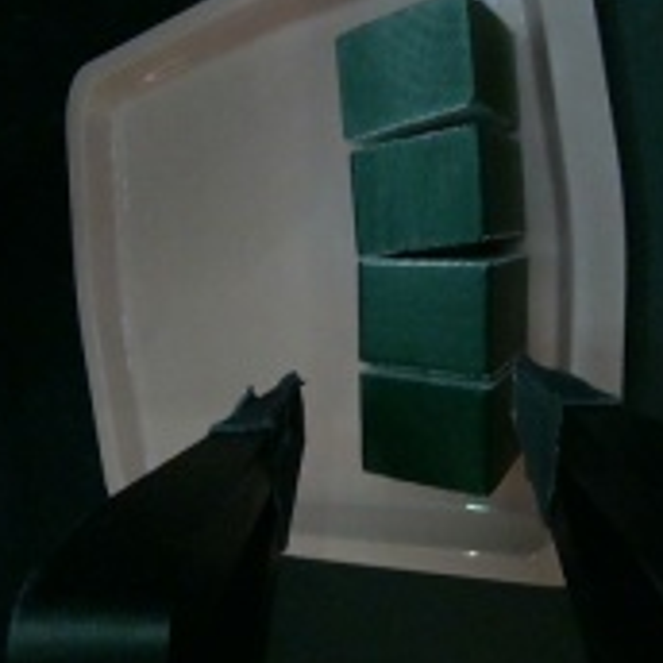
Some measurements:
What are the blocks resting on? A pale tray
Check if the surface at (348,5) is closer to camera than the surface at (75,433). Return a boolean. true
From the camera's point of view, is the spot at (422,221) or the surface at (240,360) farther away? surface at (240,360)
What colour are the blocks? Dark green
How far does the surface at (541,102) lie from the point of view of this shot? Report lengths in inches. Round it. 7
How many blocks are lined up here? Four
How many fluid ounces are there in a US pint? There are 16 US fluid ounces in a US pint.
The surface at (121,260) — depth? Report lengths in inches. Round it. 10
